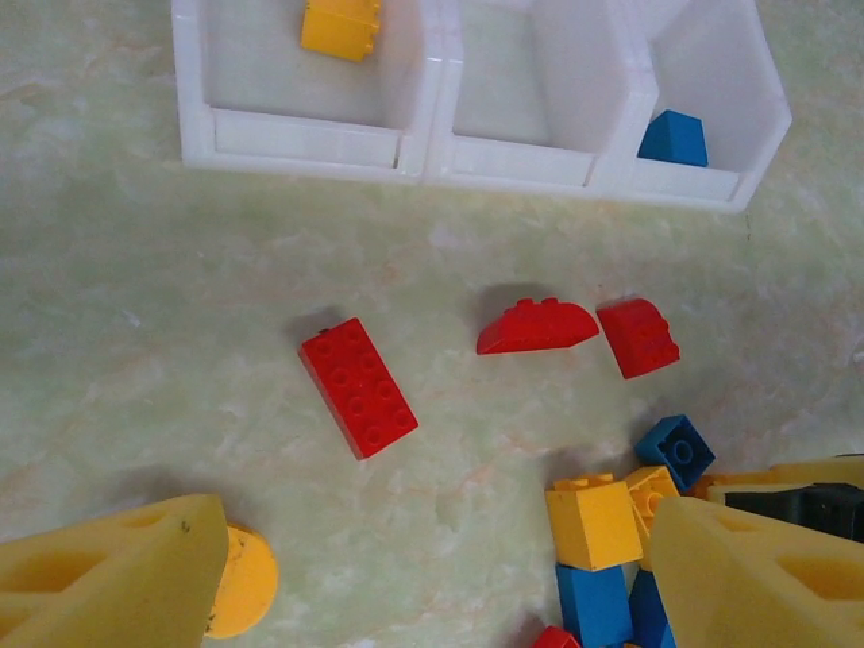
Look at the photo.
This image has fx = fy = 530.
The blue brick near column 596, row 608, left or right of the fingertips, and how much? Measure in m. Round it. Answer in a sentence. Compared with the fingertips, the blue brick near column 596, row 608 sits off to the side by 0.08 metres right.
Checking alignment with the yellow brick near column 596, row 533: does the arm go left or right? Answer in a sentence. The yellow brick near column 596, row 533 lies to the gripper's right.
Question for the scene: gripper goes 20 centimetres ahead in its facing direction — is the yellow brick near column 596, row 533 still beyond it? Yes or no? no
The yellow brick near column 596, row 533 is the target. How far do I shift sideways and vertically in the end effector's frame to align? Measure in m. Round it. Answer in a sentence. The alignment correction needed for the yellow brick near column 596, row 533 in the tool frame is 0.08 metres right and 0.15 metres down.
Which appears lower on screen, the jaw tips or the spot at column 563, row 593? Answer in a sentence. The spot at column 563, row 593 is lower in the picture.
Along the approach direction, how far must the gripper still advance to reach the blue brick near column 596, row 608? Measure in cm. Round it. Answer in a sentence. The gripper's remaining advance to be level with the blue brick near column 596, row 608 is 10 centimetres.
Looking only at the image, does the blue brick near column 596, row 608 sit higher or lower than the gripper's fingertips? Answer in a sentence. The blue brick near column 596, row 608 is lower in the image.
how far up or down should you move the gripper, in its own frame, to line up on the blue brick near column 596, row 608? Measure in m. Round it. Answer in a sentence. The TCP, moving up or down in the gripper's own frame to center on the blue brick near column 596, row 608, needs to go 0.19 metres down.
